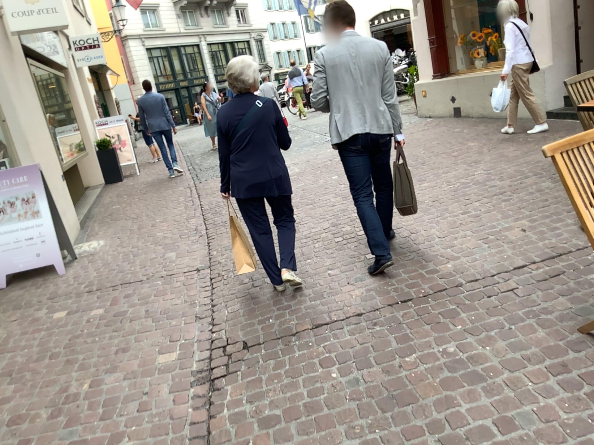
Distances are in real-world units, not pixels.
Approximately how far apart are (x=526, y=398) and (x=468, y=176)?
10.8ft

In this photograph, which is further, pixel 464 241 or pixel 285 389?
pixel 464 241

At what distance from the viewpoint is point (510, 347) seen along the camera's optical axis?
2295mm

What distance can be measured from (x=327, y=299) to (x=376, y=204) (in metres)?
0.73

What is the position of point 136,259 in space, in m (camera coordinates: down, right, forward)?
(0.37, -1.54, 4.89)

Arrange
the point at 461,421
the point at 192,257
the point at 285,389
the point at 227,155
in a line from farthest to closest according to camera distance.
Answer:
the point at 192,257, the point at 227,155, the point at 285,389, the point at 461,421

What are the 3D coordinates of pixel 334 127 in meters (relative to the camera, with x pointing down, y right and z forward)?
(-0.64, 0.28, 3.28)

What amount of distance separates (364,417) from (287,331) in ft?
3.04

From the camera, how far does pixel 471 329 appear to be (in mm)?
2504

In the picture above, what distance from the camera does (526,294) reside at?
268 cm

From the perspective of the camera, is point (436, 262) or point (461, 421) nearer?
point (461, 421)

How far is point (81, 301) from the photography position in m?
4.07

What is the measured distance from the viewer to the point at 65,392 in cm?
279

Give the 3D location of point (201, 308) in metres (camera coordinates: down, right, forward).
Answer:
(0.62, -0.65, 3.57)

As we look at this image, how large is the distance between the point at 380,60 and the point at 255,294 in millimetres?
1835

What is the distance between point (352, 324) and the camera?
284 cm

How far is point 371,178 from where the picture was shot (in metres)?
3.36

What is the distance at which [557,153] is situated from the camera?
2.13m

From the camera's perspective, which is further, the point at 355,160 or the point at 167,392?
the point at 355,160

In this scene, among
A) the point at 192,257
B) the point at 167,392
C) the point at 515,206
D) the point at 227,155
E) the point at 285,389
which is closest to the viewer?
the point at 285,389

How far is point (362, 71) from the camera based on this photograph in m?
3.16

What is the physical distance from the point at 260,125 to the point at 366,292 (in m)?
1.27

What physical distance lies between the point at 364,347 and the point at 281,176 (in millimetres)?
1233
